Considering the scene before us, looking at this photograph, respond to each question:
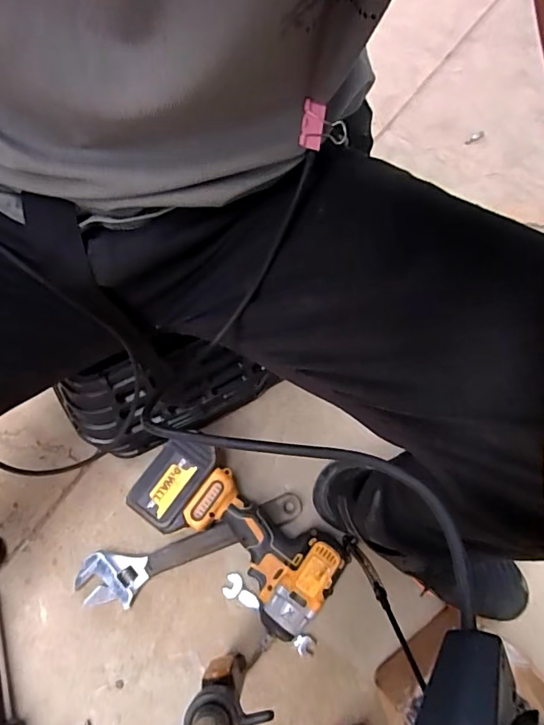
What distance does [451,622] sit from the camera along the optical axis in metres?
0.57

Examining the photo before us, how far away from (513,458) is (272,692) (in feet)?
1.65

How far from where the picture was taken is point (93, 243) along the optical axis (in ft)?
1.00

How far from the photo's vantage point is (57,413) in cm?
66.4

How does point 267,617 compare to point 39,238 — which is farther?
point 267,617

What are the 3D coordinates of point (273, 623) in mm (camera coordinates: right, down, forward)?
(2, 295, 532)

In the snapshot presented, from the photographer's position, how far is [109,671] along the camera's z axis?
557mm

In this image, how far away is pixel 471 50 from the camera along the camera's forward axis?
0.93 meters

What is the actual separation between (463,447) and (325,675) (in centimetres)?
47.1

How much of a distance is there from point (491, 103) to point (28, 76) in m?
0.94

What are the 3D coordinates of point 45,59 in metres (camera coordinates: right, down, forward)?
(-0.096, -0.128, 0.198)

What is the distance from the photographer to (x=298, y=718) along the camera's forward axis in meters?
0.54

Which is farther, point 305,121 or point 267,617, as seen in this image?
point 267,617

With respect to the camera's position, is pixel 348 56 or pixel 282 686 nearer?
pixel 348 56

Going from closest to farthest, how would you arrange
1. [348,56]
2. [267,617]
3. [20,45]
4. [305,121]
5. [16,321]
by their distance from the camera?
[20,45], [348,56], [305,121], [16,321], [267,617]

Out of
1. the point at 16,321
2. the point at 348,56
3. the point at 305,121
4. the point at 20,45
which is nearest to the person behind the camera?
the point at 20,45

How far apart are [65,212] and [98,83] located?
0.11 meters

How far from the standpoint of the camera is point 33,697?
54.6 cm

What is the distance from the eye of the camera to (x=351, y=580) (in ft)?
1.95

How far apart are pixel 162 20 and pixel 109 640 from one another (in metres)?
0.63

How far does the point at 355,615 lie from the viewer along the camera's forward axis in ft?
1.92

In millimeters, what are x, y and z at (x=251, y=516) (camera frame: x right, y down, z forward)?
(-25, 188, 573)

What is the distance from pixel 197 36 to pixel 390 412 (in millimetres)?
200
